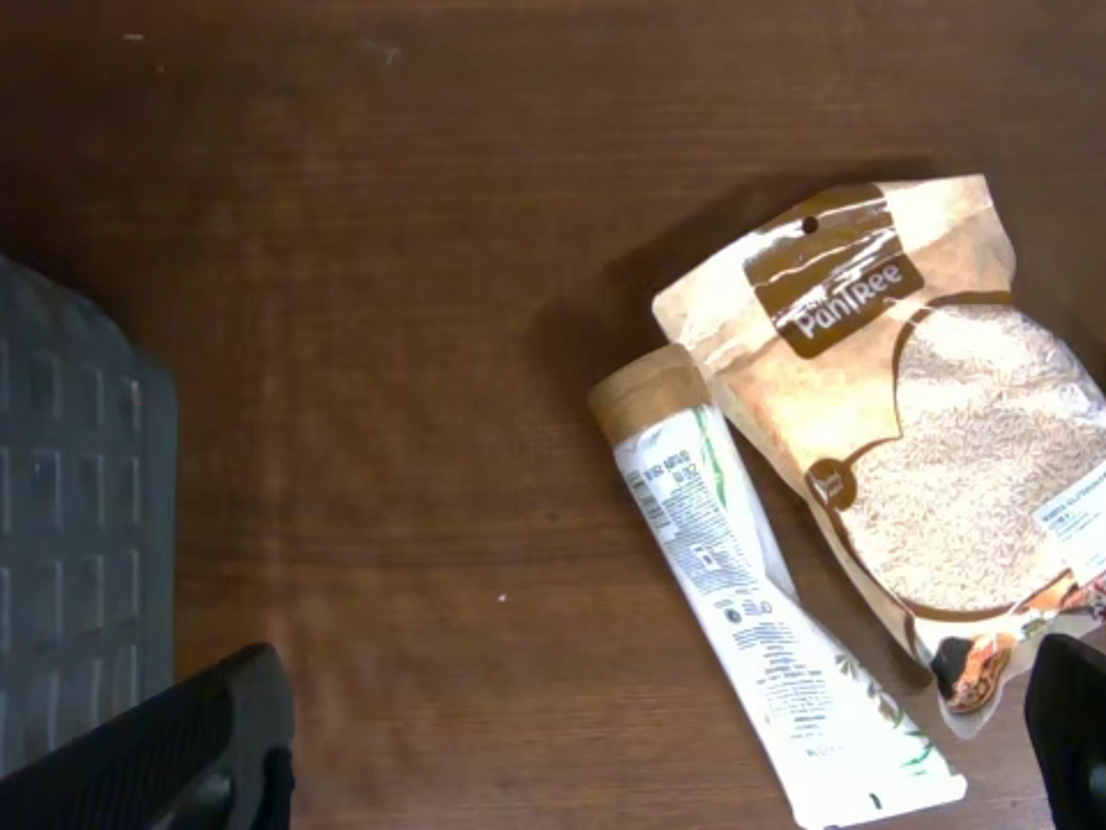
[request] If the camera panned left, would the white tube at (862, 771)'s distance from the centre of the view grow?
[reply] yes
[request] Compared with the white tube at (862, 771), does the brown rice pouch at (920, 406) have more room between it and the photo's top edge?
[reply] no
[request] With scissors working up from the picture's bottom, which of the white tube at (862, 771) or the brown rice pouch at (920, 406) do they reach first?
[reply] the white tube
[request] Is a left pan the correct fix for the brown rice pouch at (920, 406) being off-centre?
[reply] no
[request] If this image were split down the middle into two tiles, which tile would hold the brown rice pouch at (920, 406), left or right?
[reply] right
